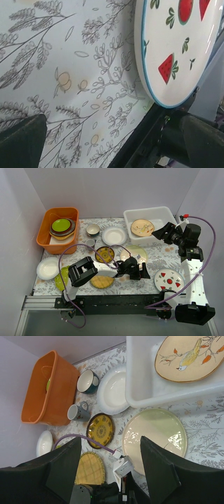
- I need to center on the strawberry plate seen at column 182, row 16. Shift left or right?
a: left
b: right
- b
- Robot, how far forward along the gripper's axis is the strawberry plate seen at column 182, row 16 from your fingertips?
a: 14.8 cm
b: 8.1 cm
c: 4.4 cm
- a
